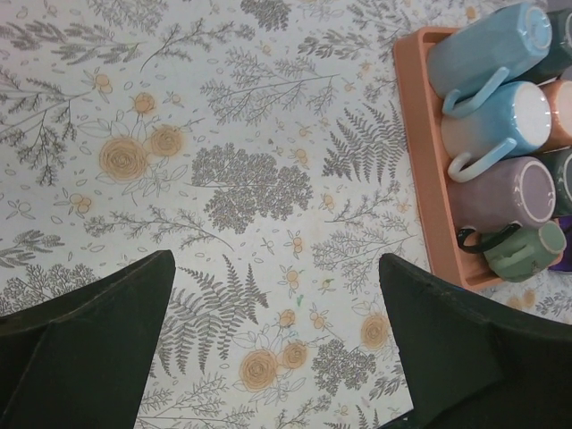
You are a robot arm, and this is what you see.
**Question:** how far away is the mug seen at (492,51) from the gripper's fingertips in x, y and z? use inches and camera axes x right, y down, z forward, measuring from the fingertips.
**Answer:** (9.2, -7.9, 9.1)

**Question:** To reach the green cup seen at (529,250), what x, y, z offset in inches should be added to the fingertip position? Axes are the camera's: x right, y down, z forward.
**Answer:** (11.8, 0.8, 10.4)

